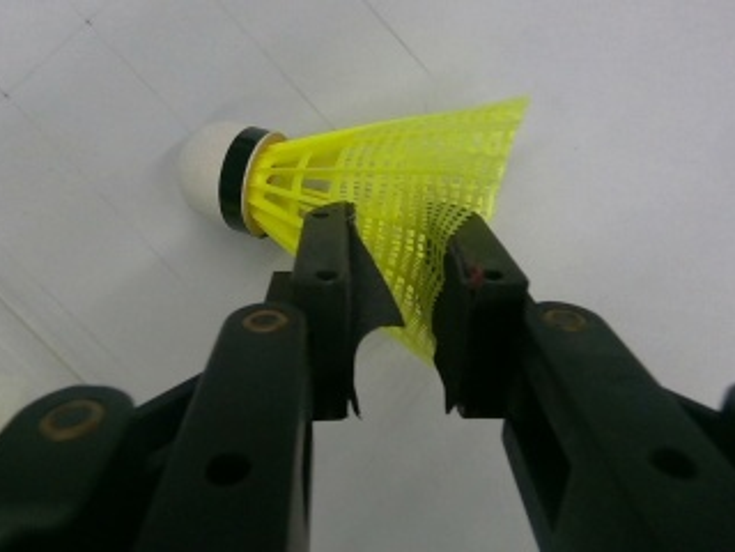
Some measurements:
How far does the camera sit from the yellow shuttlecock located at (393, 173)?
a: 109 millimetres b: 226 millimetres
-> a
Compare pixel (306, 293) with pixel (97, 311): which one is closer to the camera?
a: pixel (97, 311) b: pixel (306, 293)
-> b
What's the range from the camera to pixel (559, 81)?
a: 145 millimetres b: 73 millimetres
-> a
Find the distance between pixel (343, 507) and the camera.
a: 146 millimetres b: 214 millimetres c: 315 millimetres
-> a
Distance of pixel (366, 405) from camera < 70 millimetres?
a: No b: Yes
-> a
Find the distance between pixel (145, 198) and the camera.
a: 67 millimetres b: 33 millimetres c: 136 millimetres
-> c
